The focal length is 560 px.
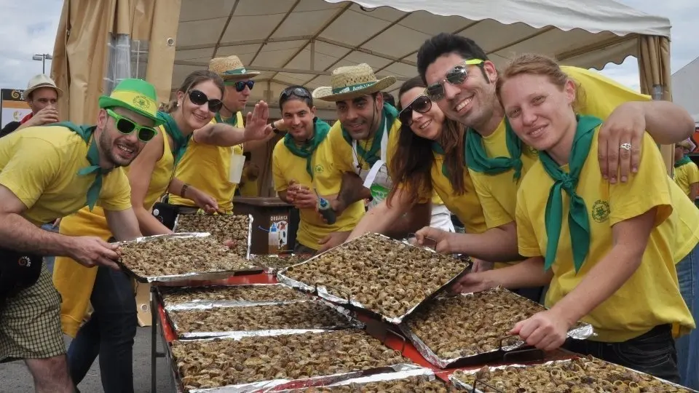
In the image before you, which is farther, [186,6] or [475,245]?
[186,6]

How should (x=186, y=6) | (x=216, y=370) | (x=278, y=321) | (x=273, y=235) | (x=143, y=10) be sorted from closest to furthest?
(x=216, y=370) < (x=278, y=321) < (x=143, y=10) < (x=273, y=235) < (x=186, y=6)

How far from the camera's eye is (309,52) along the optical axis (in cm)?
836

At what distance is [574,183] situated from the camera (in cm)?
176

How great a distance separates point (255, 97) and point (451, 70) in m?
7.59

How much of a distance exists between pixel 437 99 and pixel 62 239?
1.79 metres

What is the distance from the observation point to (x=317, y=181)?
4207 millimetres

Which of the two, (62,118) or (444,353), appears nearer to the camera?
(444,353)

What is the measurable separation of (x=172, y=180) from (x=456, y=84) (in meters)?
2.36

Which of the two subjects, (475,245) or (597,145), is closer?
(597,145)

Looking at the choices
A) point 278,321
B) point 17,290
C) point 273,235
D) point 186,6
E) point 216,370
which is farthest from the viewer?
point 186,6

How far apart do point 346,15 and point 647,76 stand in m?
3.40

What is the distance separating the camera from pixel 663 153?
5.39 m

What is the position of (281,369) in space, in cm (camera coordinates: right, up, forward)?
(-19, -49, 157)

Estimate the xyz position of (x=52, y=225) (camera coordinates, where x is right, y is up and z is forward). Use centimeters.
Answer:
(-270, -26, 510)

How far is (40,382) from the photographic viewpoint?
2541 mm

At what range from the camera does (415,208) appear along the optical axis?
3.21 m

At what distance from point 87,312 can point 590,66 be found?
19.1 ft

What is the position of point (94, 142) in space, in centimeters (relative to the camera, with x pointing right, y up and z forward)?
(-122, 26, 267)

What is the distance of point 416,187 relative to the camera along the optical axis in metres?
2.88

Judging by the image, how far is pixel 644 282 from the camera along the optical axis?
68.6 inches

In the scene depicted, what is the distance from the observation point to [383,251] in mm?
2361

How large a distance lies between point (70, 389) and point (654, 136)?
8.69 feet
